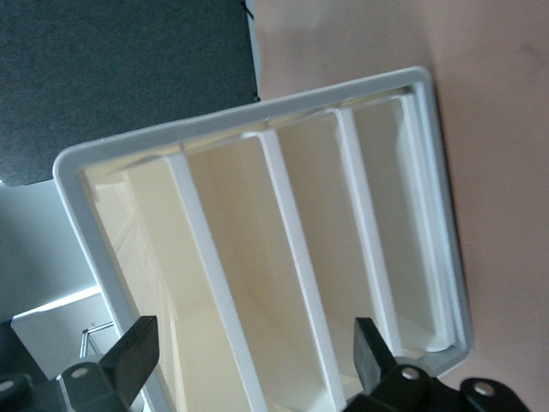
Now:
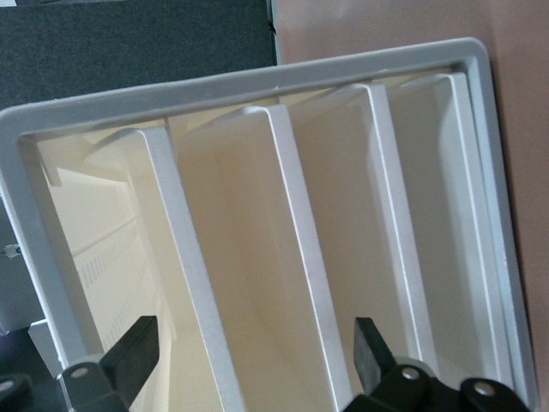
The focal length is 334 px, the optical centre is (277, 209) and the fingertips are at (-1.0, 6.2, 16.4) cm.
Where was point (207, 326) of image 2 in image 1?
[222, 302]
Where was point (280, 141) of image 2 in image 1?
[271, 158]
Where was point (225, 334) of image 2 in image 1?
[235, 307]
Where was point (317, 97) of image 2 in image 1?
[298, 120]
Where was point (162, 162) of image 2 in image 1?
[183, 181]
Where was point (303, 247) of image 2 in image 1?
[291, 239]
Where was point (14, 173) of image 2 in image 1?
[77, 199]
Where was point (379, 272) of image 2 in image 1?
[351, 253]
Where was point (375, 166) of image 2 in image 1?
[345, 171]
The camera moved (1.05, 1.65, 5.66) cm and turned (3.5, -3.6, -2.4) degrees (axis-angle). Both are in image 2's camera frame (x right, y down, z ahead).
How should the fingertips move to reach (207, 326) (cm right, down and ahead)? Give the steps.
Match in image 1: (222, 302)
Lens distortion: small
With the camera's turn undone = (222, 302) rotated by (-3.5, 3.6, 2.4) degrees = (238, 321)
Shift in x = 238 - 207 = 31 px
Pixels from centre = 238 - 277 = -39 px
Depth = (focal length * move right - pixels from centre * move ahead) / shift = (334 * 1.05 - (-39) * 5.66) / 31 = (350.7 - (-220.74)) / 31 = 571.44 / 31 = 18.4 cm
Right of the camera = (x - centre x) * depth / focal length = (207 - 277) * 18.4 / 334 = -3.9 cm
Down from the camera = (y - centre y) * depth / focal length = (326 - 209) * 18.4 / 334 = 6.4 cm
From the fingertips = (right, down, depth) - fingertips = (-3.9, 6.4, 18.4) - (-1.0, 6.2, 16.4) = (-2.9, 0.2, 2.0) cm
If I closed now, would that point be between the fingertips? no
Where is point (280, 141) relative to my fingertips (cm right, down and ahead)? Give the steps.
Match in image 1: (271, 158)
Lens distortion: small
With the camera's turn undone = (271, 158) rotated by (-3.5, 3.6, 2.4) degrees = (294, 179)
Shift in y = 179 - 141 = 38 px
Pixels from centre = 179 - 209 = -30 px
Depth = (focal length * move down - pixels from centre * move ahead) / shift = (334 * 1.65 - (-30) * 5.66) / 38 = (551.1 - (-169.8)) / 38 = 720.9 / 38 = 19.0 cm
Right of the camera = (x - centre x) * depth / focal length = (280 - 277) * 19.0 / 334 = 0.2 cm
Down from the camera = (y - centre y) * depth / focal length = (141 - 209) * 19.0 / 334 = -3.9 cm
From the fingertips = (right, down, depth) - fingertips = (0.2, -3.9, 19.0) - (-1.0, 6.2, 16.4) = (1.2, -10.1, 2.6) cm
If I closed now, would that point be between the fingertips? no
